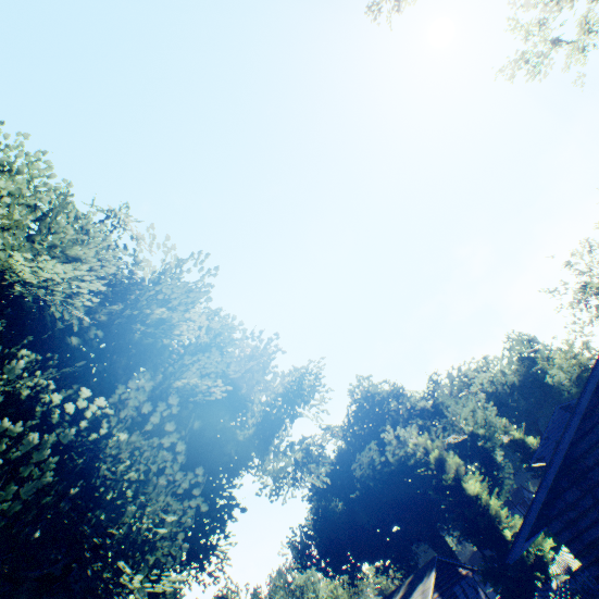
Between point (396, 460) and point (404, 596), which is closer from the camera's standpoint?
point (404, 596)

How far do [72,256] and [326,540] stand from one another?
126 feet

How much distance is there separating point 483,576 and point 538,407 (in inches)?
2398

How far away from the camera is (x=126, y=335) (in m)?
22.3

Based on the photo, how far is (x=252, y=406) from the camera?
3156cm

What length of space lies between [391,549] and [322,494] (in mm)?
9385

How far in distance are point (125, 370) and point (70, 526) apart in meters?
9.81

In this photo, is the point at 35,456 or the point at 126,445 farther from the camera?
the point at 126,445

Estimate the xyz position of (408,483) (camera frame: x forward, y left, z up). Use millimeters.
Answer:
(39996, -12384, -20958)

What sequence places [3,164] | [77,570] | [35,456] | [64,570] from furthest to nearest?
[3,164] > [64,570] > [77,570] > [35,456]

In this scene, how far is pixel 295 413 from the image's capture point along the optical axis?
33187mm

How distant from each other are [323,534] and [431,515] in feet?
40.4

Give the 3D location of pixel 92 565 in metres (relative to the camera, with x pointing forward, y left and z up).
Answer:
(15.06, 8.82, -11.38)

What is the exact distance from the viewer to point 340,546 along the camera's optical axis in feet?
128

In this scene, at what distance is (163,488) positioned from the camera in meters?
13.7

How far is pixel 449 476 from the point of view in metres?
33.8

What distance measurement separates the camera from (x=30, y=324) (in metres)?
20.0

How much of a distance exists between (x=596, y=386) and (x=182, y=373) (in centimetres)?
2039

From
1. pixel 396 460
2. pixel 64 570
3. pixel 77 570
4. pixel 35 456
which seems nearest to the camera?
pixel 35 456

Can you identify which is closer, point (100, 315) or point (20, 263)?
point (20, 263)

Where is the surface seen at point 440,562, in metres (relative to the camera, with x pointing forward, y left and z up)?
(29.39, -11.79, -21.96)

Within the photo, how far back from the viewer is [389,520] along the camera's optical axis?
39.1 metres

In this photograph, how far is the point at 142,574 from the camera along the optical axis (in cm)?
1538
